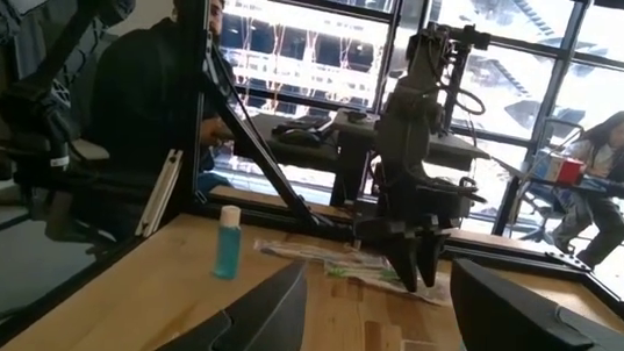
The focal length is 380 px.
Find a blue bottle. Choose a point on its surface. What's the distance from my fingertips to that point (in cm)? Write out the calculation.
Where the fingertips would meet: pixel (385, 272), depth ~ 10.9 cm
Blue bottle: pixel (229, 230), depth ~ 46.1 cm
Ahead = object depth - fingertip depth = 46.1 - 10.9 = 35.2 cm
Right of the fingertips ~ -15.7 cm
Down from the fingertips ~ 0.8 cm
Straight-line distance = sqrt(ahead**2 + right**2 + down**2) = sqrt(35.2**2 + (-15.7)**2 + 0.8**2) = 38.6 cm
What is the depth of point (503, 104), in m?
3.416
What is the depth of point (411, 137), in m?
0.465
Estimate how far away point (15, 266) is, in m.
1.675
